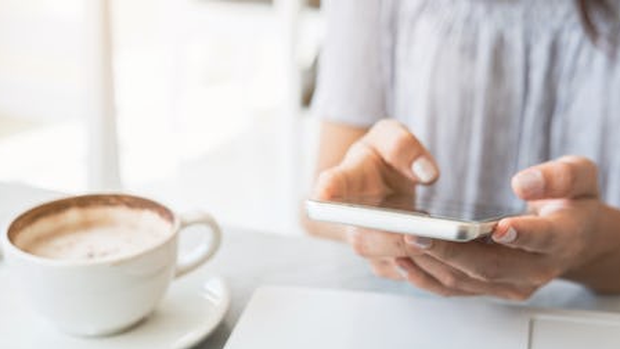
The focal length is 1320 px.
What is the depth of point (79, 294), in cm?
68.8
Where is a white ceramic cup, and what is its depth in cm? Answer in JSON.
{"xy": [98, 258], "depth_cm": 71.2}
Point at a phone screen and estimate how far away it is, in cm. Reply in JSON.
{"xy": [435, 207], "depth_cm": 81.6}
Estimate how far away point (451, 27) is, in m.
1.041
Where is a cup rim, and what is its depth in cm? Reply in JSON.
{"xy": [87, 200], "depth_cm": 76.0}
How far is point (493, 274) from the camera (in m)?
0.724
